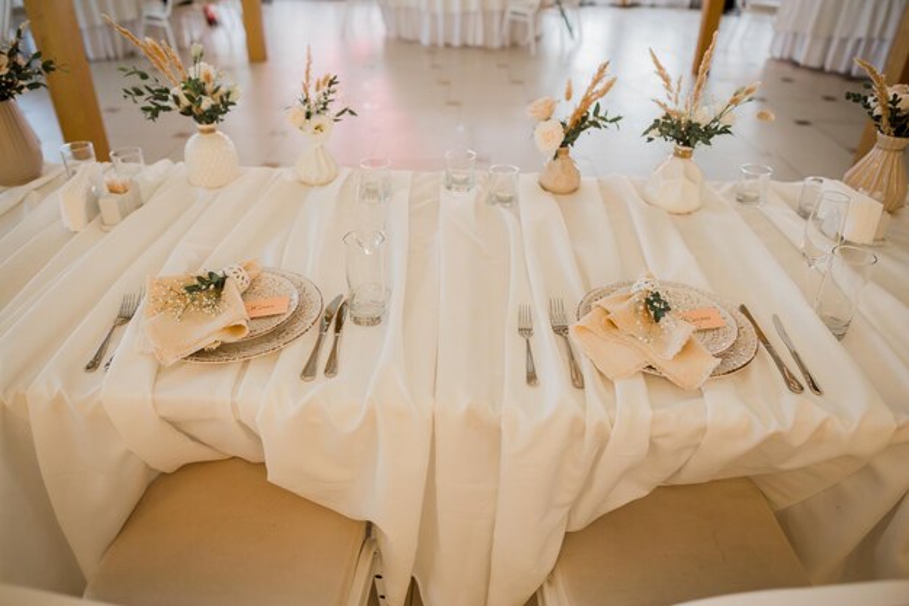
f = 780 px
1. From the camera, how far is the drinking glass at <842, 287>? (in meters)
Its depth is about 1.288 meters.
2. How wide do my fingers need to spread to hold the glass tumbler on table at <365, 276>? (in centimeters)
5.9 centimeters or so.
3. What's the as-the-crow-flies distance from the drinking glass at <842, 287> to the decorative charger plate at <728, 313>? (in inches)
Looks like 8.0 inches.
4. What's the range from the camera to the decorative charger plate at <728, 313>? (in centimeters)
The depth is 126.1 centimeters.
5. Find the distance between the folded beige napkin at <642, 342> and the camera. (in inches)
It's 46.0 inches away.
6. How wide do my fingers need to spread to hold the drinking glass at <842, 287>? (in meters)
I'd put it at 0.065 meters.
